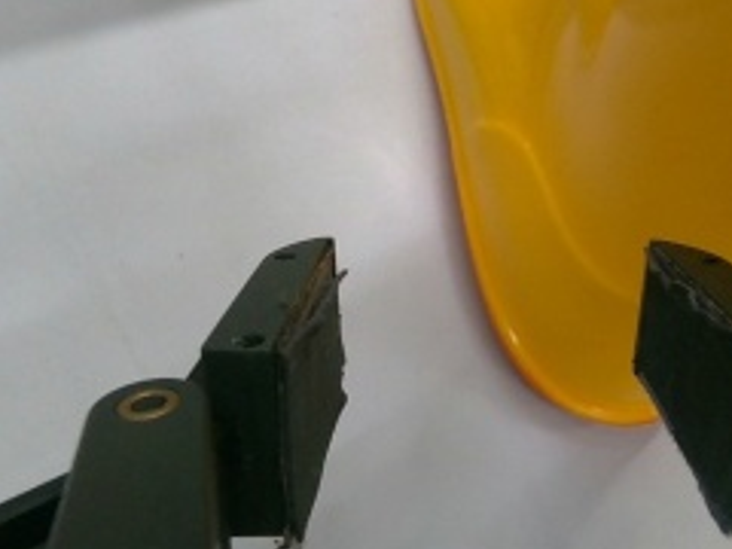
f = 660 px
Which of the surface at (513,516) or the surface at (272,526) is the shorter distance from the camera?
the surface at (272,526)
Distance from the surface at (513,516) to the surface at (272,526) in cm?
9.3 cm
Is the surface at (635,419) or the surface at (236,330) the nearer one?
the surface at (236,330)
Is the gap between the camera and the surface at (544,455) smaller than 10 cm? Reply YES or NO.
NO
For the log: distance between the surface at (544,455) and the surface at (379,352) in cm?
5.0 cm
